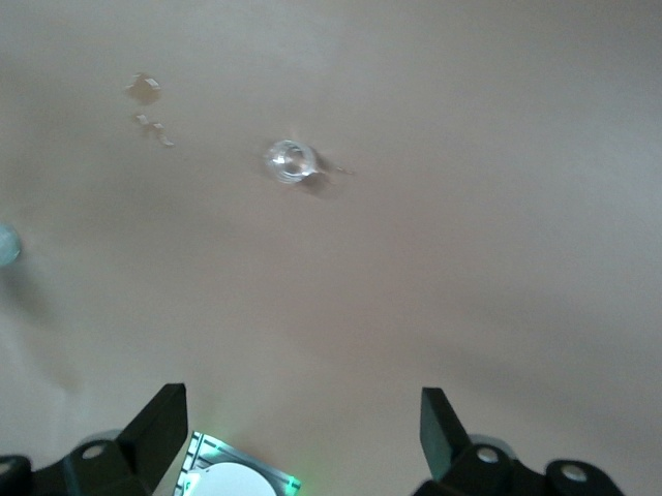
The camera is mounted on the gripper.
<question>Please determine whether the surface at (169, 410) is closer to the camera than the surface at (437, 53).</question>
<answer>yes</answer>
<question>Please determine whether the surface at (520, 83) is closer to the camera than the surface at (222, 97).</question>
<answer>yes</answer>
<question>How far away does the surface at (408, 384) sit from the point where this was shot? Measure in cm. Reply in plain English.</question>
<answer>The distance between the lens and the surface at (408, 384) is 56.4 cm.</answer>
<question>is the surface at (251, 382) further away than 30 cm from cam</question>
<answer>yes</answer>
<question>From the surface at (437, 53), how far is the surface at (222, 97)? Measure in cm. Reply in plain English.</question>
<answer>From the surface at (437, 53) to the surface at (222, 97) it is 27.0 cm.</answer>
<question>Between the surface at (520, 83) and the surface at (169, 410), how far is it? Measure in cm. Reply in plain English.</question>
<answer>The segment joining the surface at (169, 410) and the surface at (520, 83) has a length of 47.5 cm.</answer>
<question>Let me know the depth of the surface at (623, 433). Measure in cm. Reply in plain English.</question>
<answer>Measured from the camera, the surface at (623, 433) is 51.9 cm away.</answer>
